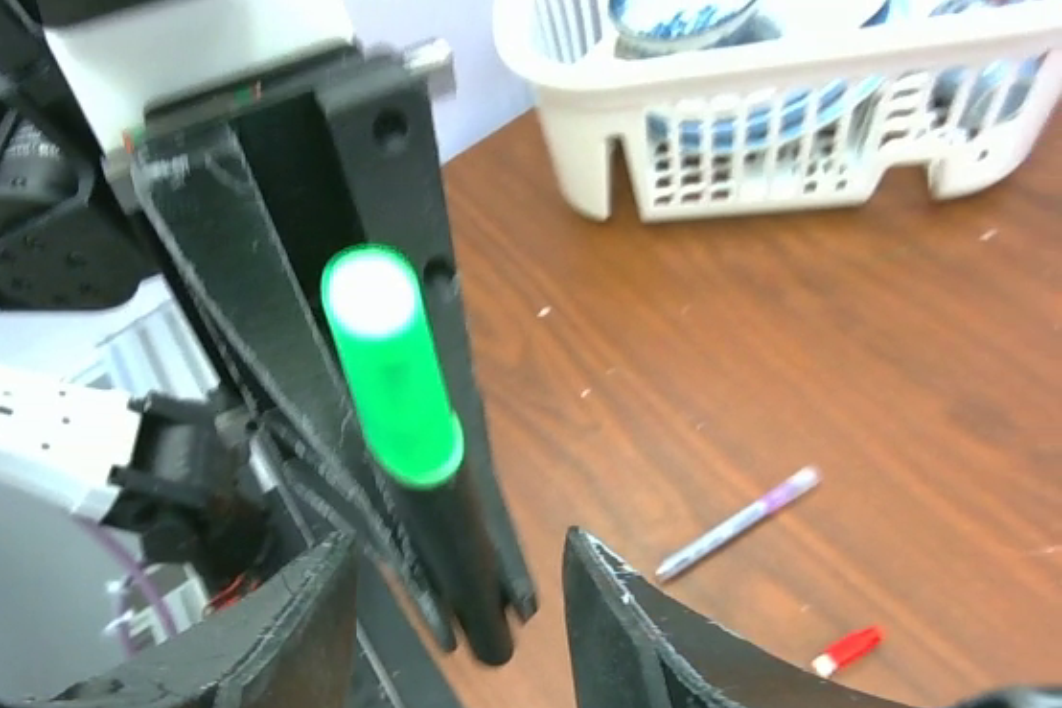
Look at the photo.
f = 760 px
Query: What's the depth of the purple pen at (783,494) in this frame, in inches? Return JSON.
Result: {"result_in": 18.6}
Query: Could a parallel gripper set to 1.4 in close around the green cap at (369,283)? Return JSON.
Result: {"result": true}
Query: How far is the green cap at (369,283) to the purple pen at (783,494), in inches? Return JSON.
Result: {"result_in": 16.4}
